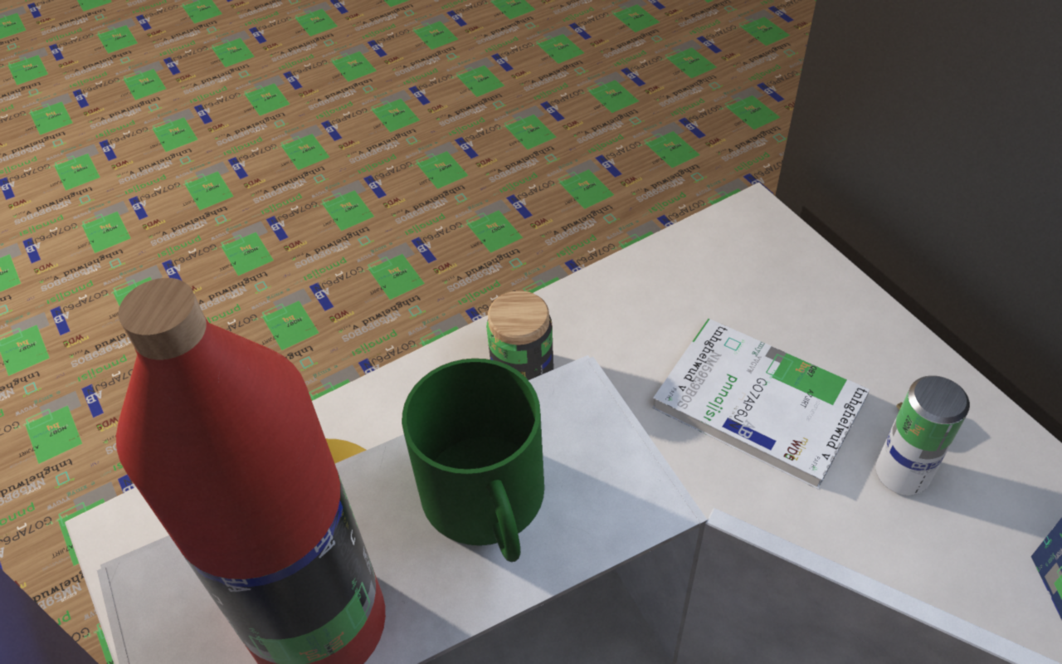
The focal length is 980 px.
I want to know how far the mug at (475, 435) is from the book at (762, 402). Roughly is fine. Approx. 419 millimetres.
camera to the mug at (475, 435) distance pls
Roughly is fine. Approx. 709 millimetres.
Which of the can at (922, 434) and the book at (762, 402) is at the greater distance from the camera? The book.
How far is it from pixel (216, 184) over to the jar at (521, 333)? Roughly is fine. Approx. 1587 millimetres.
